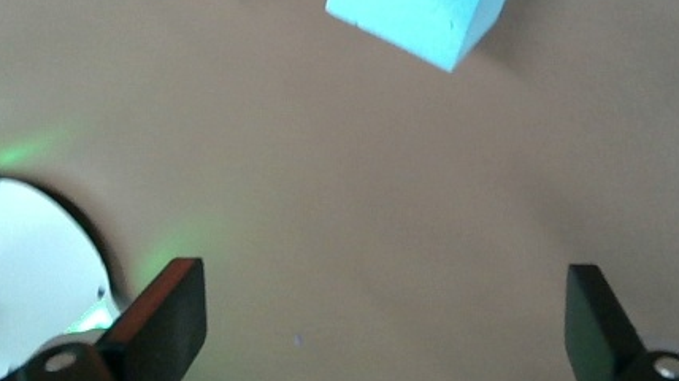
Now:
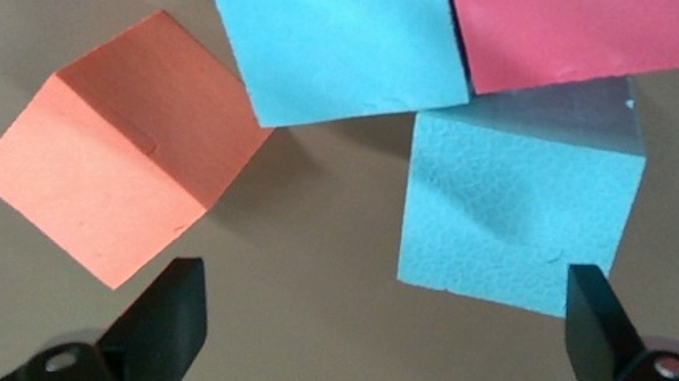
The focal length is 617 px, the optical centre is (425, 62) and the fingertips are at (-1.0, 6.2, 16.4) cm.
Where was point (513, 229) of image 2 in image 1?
out of view
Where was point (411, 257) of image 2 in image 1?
out of view
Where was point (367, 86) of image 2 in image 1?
out of view
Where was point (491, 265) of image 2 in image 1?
[390, 8]
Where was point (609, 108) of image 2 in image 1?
out of view
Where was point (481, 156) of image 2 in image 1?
out of view
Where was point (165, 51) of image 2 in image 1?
out of view
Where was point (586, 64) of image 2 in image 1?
out of view
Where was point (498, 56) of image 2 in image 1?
out of view
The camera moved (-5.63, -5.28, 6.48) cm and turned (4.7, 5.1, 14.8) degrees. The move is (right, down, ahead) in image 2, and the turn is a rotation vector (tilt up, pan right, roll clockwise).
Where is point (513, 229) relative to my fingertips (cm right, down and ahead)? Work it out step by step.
Same point in image 1: out of view, so can't triangulate
Estimated depth ~ 17.0 cm
Right of the camera = (x - centre x) * depth / focal length = (513 - 425) * 17.0 / 617 = 2.4 cm
Down from the camera = (y - centre y) * depth / focal length = (229 - 62) * 17.0 / 617 = 4.6 cm
From the fingertips = (right, down, depth) - fingertips = (2.4, 4.6, 17.0) - (-1.0, 6.2, 16.4) = (3.4, -1.6, 0.6) cm
Between the fingers? maybe
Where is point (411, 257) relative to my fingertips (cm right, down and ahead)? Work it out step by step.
Same point in image 1: out of view, so can't triangulate
Estimated depth ~ 18.1 cm
Right of the camera = (x - centre x) * depth / focal length = (411 - 425) * 18.1 / 617 = -0.4 cm
Down from the camera = (y - centre y) * depth / focal length = (257 - 62) * 18.1 / 617 = 5.7 cm
From the fingertips = (right, down, depth) - fingertips = (-0.4, 5.7, 18.1) - (-1.0, 6.2, 16.4) = (0.6, -0.5, 1.7) cm
Between the fingers? no
